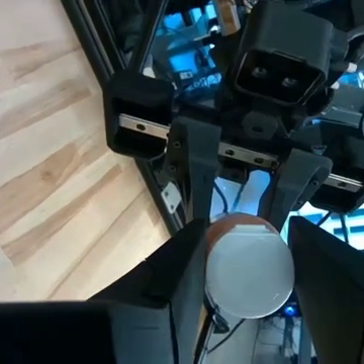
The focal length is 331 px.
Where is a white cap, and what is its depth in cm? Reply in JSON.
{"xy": [249, 265], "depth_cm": 9.3}
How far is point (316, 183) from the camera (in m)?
0.203
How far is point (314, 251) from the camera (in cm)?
8.2
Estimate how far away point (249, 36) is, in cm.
17.4
